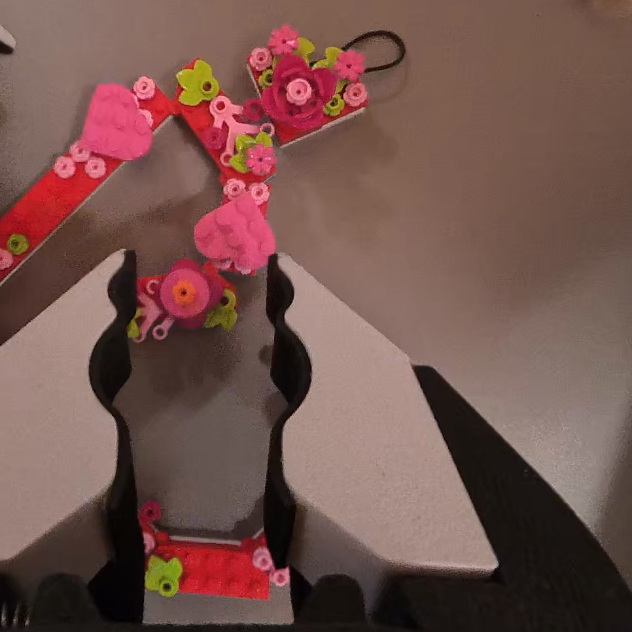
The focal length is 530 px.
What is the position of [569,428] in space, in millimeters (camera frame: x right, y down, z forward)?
(84, 39, 211)

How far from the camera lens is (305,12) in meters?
0.19

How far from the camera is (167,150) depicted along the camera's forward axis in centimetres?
18.8

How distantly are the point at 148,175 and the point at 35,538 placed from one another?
0.15 metres

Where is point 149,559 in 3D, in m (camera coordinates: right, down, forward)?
(-0.062, 0.088, 0.183)

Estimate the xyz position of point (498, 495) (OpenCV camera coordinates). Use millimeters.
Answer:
(23, 24, 78)

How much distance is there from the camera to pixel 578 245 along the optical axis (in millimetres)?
208

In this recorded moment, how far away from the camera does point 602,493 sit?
213 millimetres

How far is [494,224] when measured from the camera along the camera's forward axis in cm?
20.4

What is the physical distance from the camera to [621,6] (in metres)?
0.20

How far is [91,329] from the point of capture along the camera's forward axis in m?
0.10

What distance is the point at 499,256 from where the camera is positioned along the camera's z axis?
0.20m

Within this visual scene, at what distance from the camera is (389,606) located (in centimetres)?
6.9

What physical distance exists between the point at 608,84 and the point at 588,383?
104mm
